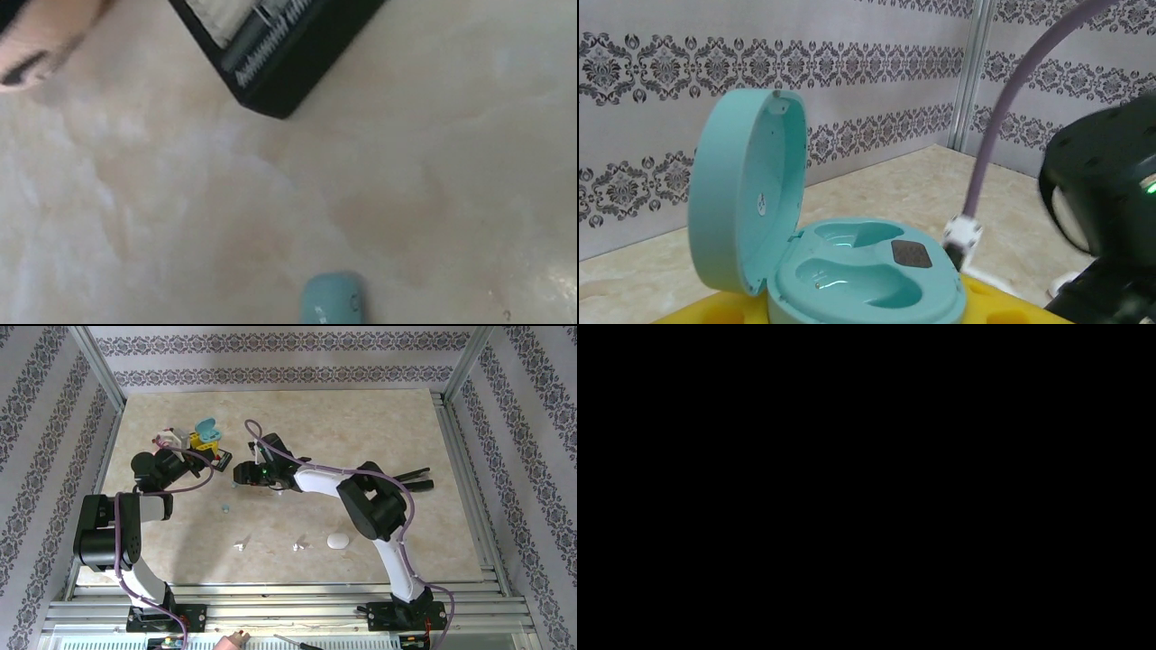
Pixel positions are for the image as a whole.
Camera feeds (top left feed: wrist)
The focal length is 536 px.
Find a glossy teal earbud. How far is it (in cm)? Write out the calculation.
Location: (329, 317)
Opposite edges: (300, 317), (363, 317)
Apparent size = 363 − 300 = 63 px
Actual size ≈ 1.5 cm
Distance = focal length × actual size ÷ apparent size = 536 × 1.5 ÷ 63 = 12.8 cm
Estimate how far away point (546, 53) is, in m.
0.116
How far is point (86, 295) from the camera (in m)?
0.222
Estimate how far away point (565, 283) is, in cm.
10.7
